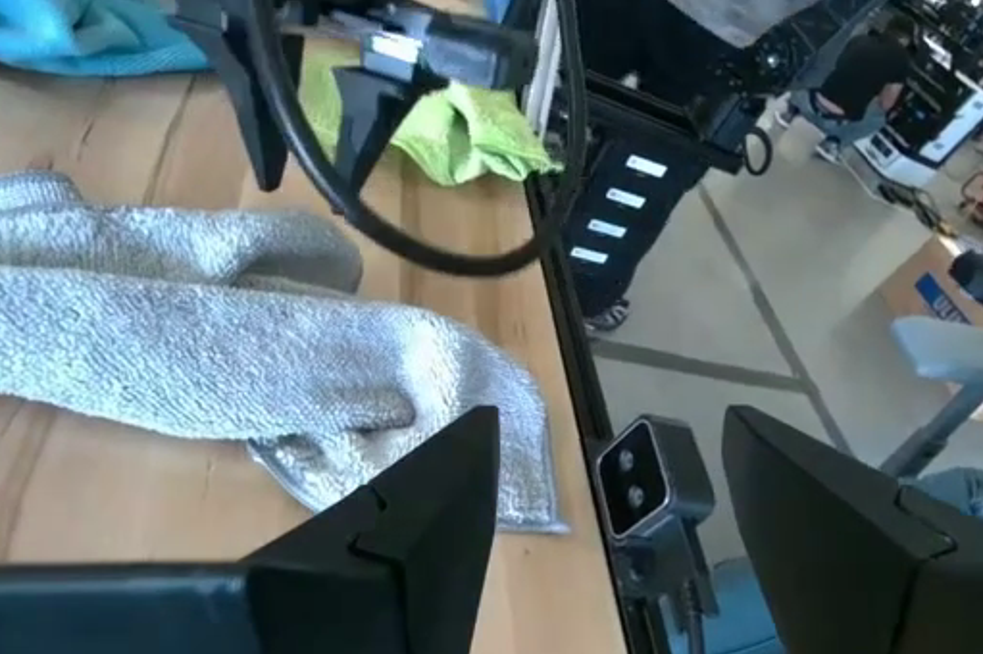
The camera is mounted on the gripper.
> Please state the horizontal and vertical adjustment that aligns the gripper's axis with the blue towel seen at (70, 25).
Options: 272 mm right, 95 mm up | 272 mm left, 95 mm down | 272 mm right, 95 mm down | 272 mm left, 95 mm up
272 mm left, 95 mm up
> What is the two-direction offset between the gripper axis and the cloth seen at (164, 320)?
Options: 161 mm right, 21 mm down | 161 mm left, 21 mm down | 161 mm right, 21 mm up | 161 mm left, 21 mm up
161 mm left, 21 mm down
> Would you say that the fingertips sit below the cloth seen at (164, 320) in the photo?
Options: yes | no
yes
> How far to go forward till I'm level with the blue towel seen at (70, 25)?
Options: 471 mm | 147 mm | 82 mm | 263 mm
263 mm
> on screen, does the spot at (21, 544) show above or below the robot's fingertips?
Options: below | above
below
